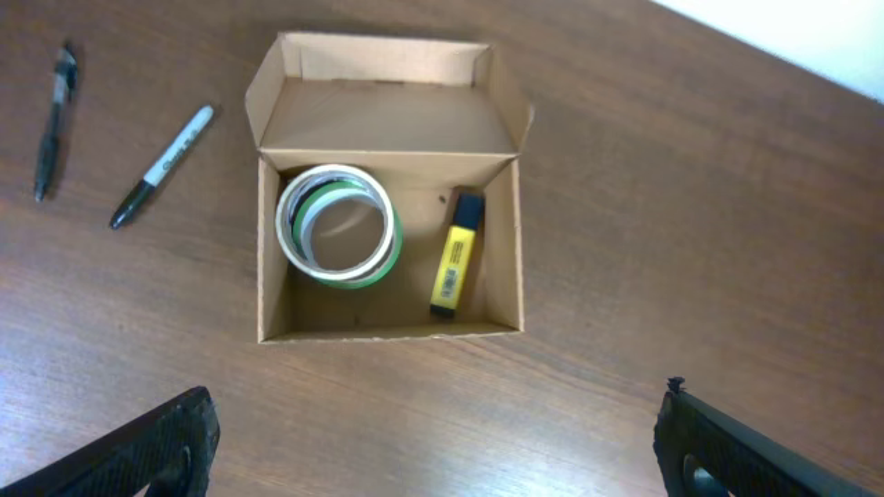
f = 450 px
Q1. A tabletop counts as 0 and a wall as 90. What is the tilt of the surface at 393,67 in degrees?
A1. approximately 44 deg

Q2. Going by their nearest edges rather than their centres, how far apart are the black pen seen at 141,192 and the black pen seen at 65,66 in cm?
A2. approximately 5.9 centimeters

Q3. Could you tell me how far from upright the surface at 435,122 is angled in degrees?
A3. approximately 46 deg

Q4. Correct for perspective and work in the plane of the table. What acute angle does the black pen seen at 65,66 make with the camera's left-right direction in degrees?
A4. approximately 81 deg

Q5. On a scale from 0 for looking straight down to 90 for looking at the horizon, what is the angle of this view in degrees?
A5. approximately 9 deg

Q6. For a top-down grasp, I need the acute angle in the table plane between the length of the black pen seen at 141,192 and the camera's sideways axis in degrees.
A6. approximately 55 deg

